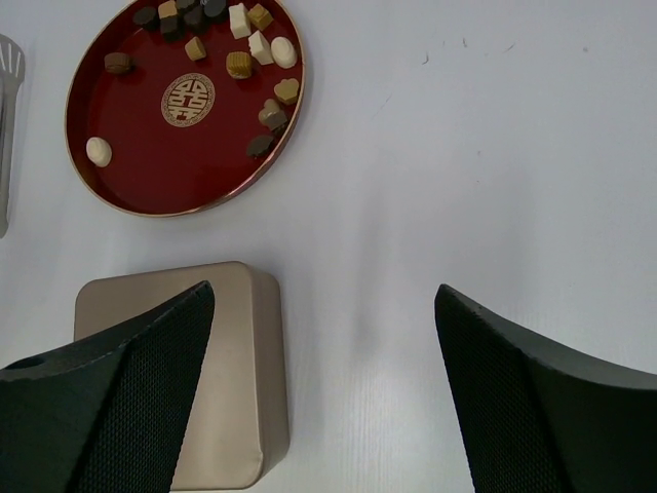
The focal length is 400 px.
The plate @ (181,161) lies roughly 366 mm from the fingertips.
